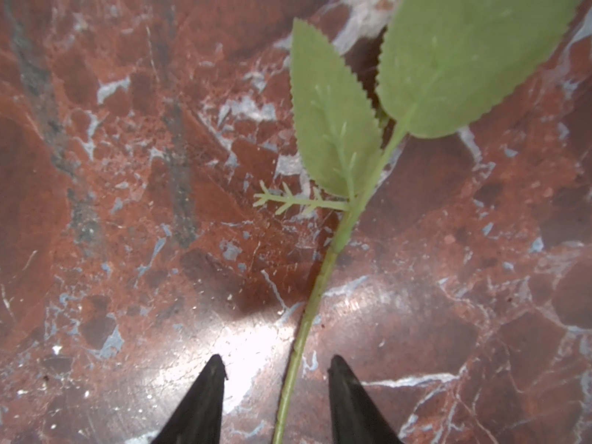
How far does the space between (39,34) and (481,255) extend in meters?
0.19

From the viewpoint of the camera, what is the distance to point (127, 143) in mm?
93

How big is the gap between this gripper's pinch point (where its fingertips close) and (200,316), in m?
0.04

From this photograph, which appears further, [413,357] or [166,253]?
[413,357]

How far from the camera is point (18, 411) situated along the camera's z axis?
10.8cm

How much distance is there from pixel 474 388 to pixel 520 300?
0.04 m

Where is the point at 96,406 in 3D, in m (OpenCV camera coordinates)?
(-0.097, 0.084, 0.112)

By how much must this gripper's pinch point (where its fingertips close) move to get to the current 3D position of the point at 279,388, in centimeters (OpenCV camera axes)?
(0.2, 2.4, 2.6)

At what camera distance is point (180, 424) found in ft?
0.20

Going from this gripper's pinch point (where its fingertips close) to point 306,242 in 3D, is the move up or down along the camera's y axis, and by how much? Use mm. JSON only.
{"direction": "up", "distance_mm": 43}

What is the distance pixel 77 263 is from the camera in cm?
9.9

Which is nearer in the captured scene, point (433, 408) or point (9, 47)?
point (9, 47)

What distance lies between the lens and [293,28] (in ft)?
0.30

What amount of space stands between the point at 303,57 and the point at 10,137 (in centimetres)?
11.8

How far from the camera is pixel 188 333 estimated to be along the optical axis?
110mm

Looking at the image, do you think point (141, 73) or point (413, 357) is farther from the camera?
point (413, 357)

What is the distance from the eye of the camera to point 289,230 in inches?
4.17

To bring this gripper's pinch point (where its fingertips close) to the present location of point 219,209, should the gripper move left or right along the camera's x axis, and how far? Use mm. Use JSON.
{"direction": "left", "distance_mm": 22}

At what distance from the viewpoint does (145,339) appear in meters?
0.11

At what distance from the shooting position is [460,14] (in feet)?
0.26

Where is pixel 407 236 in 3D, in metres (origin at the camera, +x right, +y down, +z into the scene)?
(0.047, 0.006, 0.112)

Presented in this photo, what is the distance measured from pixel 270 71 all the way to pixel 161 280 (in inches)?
3.63

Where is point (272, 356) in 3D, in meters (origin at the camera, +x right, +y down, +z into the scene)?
(-0.011, 0.059, 0.116)

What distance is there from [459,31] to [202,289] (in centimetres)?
12.4

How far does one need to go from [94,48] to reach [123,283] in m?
0.09
